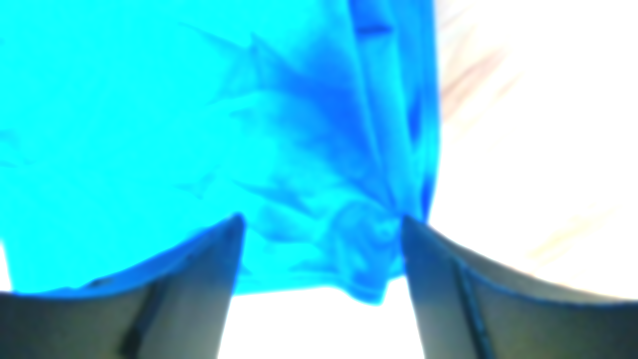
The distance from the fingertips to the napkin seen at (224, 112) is 0.080 m.
